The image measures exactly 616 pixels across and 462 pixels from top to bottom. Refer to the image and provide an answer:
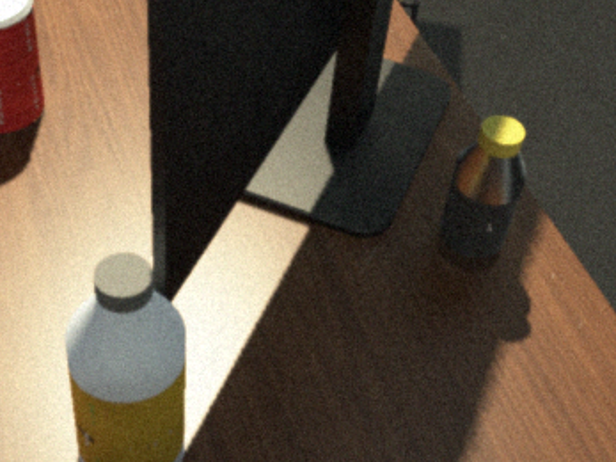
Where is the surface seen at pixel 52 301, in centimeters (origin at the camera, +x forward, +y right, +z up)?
(70.3, -17.8, -4.9)

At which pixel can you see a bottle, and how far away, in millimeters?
[483,196], 703 millimeters

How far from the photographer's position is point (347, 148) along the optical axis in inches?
32.44

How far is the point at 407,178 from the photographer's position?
2.653 feet

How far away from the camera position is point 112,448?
573 mm

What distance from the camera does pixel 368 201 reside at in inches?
30.95

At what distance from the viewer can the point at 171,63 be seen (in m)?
0.458

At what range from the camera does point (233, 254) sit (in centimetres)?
74.8

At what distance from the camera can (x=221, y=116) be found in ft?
1.816

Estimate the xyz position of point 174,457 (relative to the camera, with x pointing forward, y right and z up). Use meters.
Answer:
(0.609, -0.080, -0.135)

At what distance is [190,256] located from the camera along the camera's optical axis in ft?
1.934
